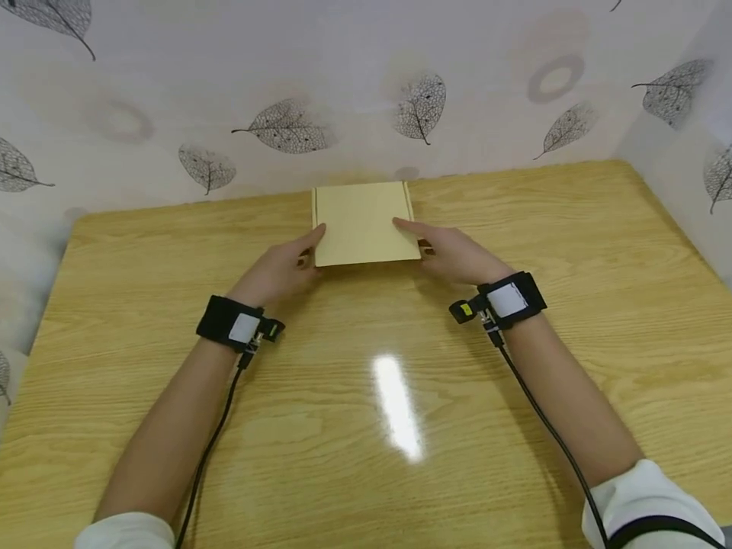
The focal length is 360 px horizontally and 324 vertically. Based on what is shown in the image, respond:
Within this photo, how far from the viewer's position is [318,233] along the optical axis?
498 millimetres

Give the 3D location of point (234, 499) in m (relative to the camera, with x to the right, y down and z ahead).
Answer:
(-0.146, 0.276, 0.398)

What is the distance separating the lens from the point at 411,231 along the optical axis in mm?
502

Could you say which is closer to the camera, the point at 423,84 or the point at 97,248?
the point at 423,84

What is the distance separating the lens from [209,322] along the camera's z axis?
389 millimetres

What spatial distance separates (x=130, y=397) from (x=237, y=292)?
0.217 meters

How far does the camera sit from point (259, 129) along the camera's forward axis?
49.8cm

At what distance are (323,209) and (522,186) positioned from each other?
0.360 m

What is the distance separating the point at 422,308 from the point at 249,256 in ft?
0.947

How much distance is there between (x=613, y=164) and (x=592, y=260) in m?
0.225

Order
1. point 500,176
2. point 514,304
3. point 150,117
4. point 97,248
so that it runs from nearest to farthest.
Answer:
1. point 514,304
2. point 150,117
3. point 97,248
4. point 500,176

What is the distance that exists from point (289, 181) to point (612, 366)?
56.5 centimetres

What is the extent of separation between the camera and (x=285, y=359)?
0.484 meters

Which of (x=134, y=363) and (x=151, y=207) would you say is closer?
(x=134, y=363)

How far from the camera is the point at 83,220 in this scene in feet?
2.002

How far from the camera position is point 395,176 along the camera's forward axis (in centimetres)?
62.9

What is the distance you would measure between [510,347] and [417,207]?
1.037 feet

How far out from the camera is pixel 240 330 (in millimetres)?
383

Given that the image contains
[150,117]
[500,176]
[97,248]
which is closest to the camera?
[150,117]

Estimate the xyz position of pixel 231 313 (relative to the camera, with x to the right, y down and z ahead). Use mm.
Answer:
(-144, 46, 384)

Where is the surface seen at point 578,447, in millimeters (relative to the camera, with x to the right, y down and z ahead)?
(206, 186, 349)

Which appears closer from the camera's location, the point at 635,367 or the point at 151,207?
the point at 635,367

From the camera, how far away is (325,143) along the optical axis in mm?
546
